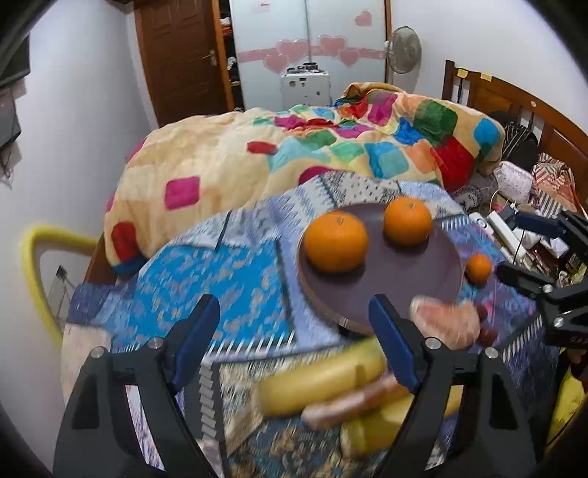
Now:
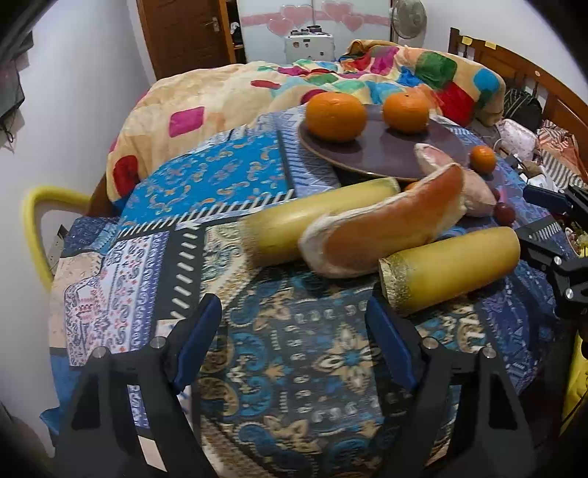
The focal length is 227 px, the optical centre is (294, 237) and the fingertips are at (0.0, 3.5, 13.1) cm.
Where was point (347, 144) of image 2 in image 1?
[347, 275]
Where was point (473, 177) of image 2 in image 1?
[464, 313]
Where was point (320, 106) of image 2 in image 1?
[321, 244]
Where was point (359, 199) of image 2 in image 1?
[355, 377]
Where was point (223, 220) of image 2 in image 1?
[233, 362]
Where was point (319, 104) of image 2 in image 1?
[320, 239]
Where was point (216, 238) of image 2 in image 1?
[230, 378]
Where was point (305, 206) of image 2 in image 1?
[307, 378]
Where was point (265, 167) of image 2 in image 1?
[266, 299]
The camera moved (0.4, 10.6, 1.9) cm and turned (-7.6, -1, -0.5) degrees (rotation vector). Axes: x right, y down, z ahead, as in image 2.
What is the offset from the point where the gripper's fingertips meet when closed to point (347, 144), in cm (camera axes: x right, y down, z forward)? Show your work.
In image 1: (347, 275)
Lens distortion: too large to triangulate
Depth ≈ 22.4 cm
Right of the camera ≈ 5.7 cm
Down from the camera ≈ -9.9 cm
From the fingertips = (right, down, depth) − fingertips = (5.7, -9.9, 22.4) − (0.0, 3.5, 13.1) = (5.7, -13.4, 9.3) cm
Between the fingers? no
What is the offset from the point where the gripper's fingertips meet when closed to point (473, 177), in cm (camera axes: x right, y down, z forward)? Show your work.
In image 1: (464, 313)
Lens distortion: too large to triangulate
Depth ≈ 14.5 cm
Right of the camera ≈ 15.4 cm
Down from the camera ≈ -5.2 cm
From the fingertips = (right, down, depth) − fingertips = (15.4, -5.2, 14.5) − (0.0, 3.5, 13.1) = (15.4, -8.7, 1.4) cm
Between the fingers? no
